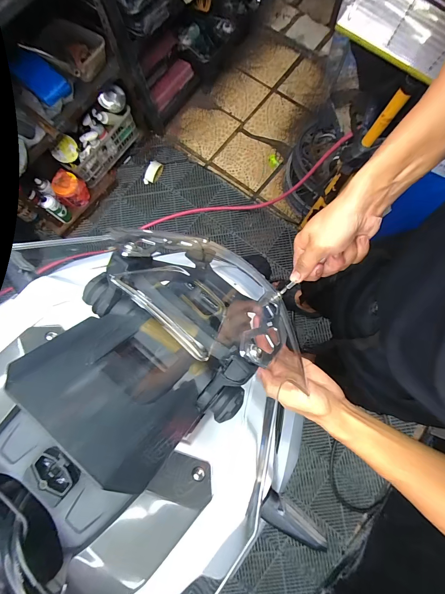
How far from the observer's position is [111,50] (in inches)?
42.93

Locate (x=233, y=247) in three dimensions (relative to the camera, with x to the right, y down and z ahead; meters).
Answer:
(0.052, -0.244, 1.397)

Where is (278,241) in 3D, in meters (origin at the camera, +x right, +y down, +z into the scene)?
(0.281, -0.276, 1.400)

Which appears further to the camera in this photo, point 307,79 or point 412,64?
point 307,79

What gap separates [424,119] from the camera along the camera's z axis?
0.884 feet

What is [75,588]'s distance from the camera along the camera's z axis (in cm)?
26.0

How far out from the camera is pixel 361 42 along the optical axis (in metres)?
0.53

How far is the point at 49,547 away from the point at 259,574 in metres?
1.27

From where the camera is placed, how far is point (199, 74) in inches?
58.23

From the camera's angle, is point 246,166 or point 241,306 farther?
point 246,166

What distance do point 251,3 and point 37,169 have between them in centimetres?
136.0

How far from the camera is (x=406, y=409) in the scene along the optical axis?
0.41 m

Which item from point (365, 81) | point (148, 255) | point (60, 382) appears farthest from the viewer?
point (365, 81)

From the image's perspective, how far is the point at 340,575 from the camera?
1109 mm

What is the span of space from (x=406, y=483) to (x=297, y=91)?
1837 mm

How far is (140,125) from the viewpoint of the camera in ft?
4.84

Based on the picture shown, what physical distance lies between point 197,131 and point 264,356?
1594mm

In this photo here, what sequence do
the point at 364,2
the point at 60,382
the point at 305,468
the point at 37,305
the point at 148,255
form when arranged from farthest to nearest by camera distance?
the point at 305,468, the point at 364,2, the point at 37,305, the point at 148,255, the point at 60,382

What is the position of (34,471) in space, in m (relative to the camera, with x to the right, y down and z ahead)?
(-0.191, 0.176, 0.284)

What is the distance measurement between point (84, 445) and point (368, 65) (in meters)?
0.81

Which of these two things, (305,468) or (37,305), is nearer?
(37,305)

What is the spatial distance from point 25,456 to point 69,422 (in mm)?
138

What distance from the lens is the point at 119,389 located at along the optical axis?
243 mm
